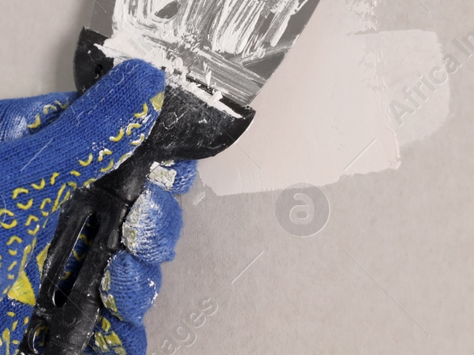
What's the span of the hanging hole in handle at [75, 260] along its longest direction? 3.9 cm
